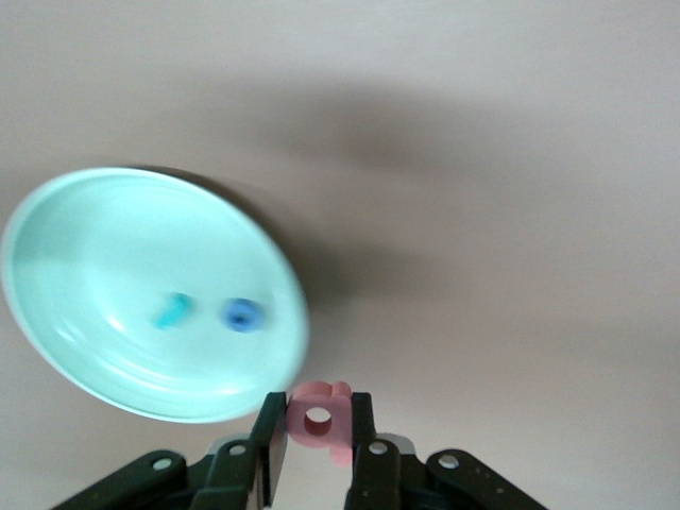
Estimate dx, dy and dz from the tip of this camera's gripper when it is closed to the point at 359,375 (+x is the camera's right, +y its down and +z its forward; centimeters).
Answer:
(2.3, 2.7, 15.1)

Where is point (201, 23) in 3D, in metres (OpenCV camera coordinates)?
(-0.074, -0.123, 0.214)

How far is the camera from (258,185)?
0.25 metres

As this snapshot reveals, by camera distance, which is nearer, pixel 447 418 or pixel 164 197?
pixel 164 197

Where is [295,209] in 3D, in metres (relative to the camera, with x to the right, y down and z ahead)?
(-0.030, -0.031, 0.257)

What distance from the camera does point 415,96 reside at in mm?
224

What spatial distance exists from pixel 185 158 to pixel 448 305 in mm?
195

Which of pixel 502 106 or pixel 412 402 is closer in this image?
pixel 502 106

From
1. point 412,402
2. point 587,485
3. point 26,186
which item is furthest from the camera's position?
point 587,485

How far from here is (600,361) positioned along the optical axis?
0.30 meters

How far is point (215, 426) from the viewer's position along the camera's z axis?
35.1cm

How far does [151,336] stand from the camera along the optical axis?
30.4 cm

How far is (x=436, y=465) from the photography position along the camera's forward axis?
10.6 cm

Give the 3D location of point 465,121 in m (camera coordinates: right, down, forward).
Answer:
(0.068, -0.077, 0.228)

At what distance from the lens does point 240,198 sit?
256mm

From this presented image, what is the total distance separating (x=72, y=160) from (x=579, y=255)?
1.059 ft

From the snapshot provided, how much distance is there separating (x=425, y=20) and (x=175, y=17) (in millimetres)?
129

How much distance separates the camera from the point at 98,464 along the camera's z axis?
0.39 meters

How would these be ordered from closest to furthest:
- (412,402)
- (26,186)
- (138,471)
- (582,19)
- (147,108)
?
1. (138,471)
2. (582,19)
3. (147,108)
4. (26,186)
5. (412,402)

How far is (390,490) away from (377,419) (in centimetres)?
25.8

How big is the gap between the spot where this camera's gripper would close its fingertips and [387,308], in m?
0.13

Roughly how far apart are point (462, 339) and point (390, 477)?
208mm

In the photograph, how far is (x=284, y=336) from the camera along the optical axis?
0.945 feet

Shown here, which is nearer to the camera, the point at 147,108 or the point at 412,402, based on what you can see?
the point at 147,108

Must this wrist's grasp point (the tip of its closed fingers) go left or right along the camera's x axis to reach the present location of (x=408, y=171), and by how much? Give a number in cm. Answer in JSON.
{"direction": "right", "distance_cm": 4.9}

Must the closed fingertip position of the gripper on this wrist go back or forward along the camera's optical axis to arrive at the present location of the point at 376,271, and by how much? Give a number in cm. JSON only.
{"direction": "forward", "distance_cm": 11.0}

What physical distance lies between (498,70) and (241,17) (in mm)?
137
